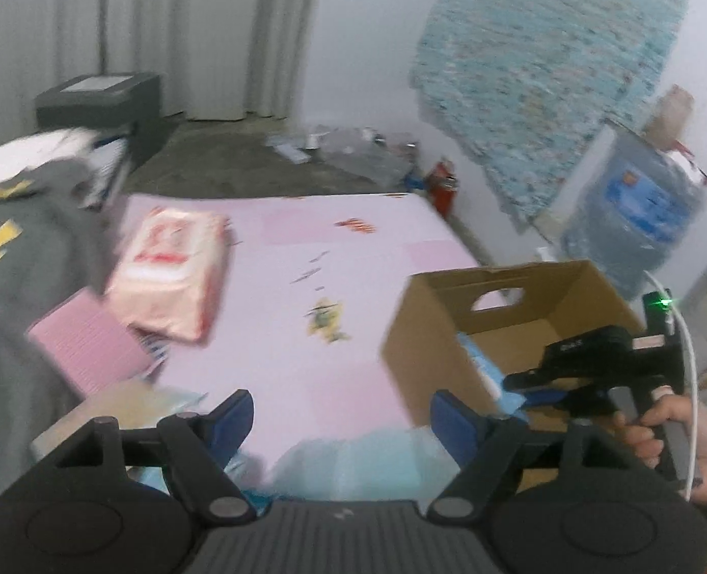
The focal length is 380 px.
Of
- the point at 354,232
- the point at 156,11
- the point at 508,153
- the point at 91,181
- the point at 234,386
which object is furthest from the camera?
the point at 156,11

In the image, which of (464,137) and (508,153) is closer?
(508,153)

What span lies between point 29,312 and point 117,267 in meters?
0.111

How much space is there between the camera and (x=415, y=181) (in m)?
1.706

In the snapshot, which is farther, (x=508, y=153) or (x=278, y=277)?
(x=508, y=153)

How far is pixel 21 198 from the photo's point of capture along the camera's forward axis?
1.110 feet

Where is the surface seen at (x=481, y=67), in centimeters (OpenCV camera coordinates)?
(52.1, -89.2, 130.0)

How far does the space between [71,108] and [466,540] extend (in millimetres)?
1869

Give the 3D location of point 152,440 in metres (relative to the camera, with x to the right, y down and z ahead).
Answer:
(-0.051, 0.039, 0.082)

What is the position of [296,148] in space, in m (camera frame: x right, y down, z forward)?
(-0.285, -0.704, 1.829)

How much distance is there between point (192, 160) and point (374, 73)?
102.6cm

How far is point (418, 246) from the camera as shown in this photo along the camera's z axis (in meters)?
0.564

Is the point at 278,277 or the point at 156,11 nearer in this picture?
the point at 278,277

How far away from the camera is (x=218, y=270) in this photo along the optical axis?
415 millimetres

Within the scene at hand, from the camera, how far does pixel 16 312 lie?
0.243 metres

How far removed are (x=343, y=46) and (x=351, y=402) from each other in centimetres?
187.5

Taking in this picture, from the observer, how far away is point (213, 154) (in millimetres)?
1680

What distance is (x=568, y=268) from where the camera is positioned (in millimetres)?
416

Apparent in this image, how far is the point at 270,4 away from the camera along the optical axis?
1576 millimetres

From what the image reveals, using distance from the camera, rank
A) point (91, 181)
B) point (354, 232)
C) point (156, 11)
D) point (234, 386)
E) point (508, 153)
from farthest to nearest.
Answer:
1. point (156, 11)
2. point (508, 153)
3. point (354, 232)
4. point (91, 181)
5. point (234, 386)

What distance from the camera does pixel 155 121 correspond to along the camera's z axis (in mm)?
1518

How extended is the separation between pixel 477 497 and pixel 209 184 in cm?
161.8

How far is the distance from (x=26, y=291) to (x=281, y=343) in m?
0.272
